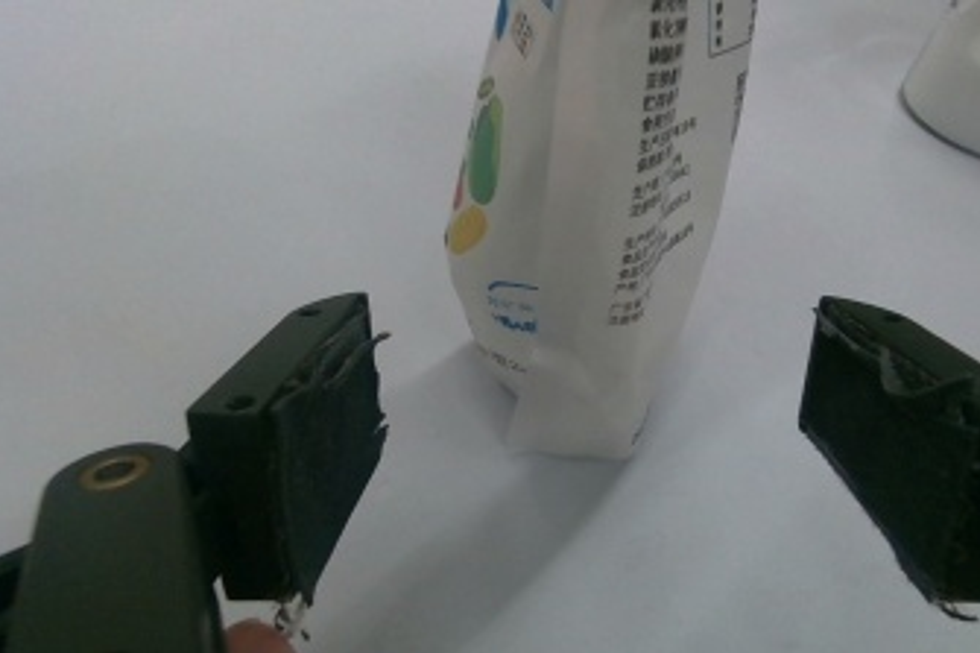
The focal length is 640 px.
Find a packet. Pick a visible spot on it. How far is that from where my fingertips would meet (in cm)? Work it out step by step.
Where the fingertips would meet: pixel (577, 324), depth ≈ 10.8 cm
Packet: pixel (589, 183), depth ≈ 9.7 cm
Forward = object depth − fingertip depth = 9.7 − 10.8 = -1.1 cm
Right of the fingertips ≈ 0.1 cm
Down from the fingertips ≈ -2.1 cm
Straight-line distance = √(forward² + right² + down²) = √((-1.1)² + 0.1² + (-2.1)²) = 2.4 cm
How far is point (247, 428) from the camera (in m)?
0.070
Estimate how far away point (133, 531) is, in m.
0.061
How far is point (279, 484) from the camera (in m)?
0.073
